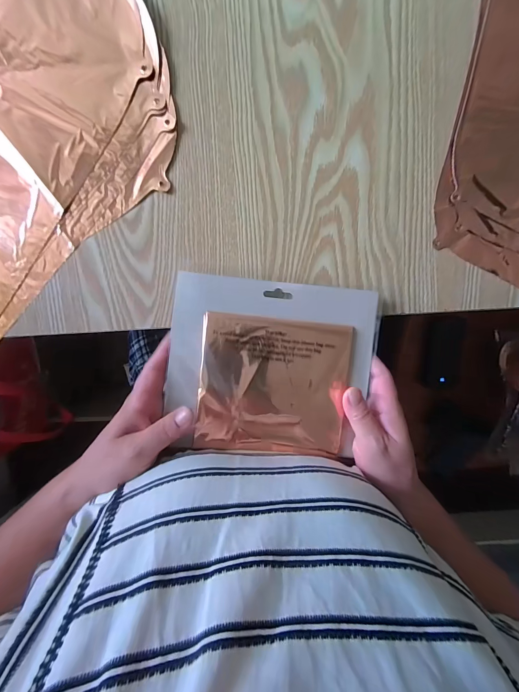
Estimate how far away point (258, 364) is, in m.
0.280
